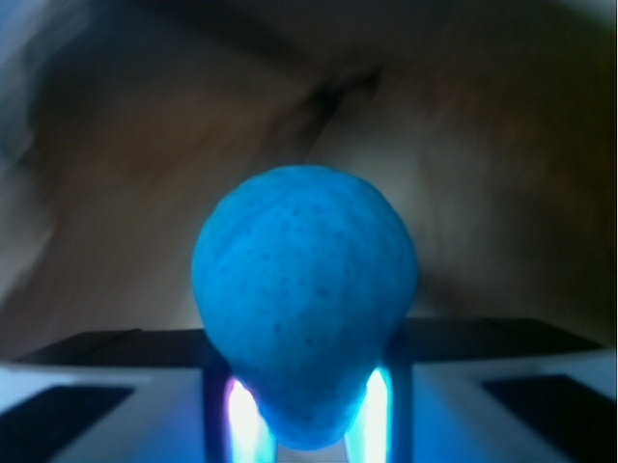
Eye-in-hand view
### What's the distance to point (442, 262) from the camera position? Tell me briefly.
The camera sees point (442, 262) at a depth of 13.1 cm.

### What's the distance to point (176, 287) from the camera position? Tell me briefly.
The camera sees point (176, 287) at a depth of 15.6 cm.

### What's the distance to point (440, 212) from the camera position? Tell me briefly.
The camera sees point (440, 212) at a depth of 13.2 cm.

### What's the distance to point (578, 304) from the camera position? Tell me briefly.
The camera sees point (578, 304) at a depth of 11.7 cm.

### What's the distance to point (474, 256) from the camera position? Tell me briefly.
The camera sees point (474, 256) at a depth of 12.8 cm.

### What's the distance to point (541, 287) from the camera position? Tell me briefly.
The camera sees point (541, 287) at a depth of 12.1 cm.

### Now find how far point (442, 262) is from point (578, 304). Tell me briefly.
The actual distance between point (578, 304) and point (442, 262) is close to 5.6 cm.

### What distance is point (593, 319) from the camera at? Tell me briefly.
The estimated depth of point (593, 319) from the camera is 11.4 cm.

